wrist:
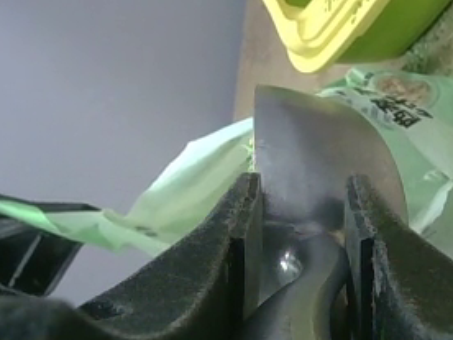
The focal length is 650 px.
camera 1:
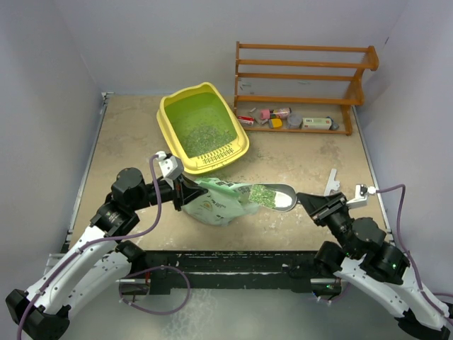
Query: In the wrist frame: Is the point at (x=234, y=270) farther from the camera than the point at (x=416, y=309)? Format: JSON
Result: {"value": true}
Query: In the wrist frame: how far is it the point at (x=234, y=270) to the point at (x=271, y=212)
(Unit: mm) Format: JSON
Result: {"value_mm": 46}
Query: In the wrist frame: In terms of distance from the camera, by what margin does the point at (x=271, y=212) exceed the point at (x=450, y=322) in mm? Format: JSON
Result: {"value_mm": 77}
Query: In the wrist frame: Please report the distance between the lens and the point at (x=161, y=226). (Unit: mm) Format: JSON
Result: {"value_mm": 344}
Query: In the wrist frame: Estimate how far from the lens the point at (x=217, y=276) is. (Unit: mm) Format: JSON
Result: {"value_mm": 92}
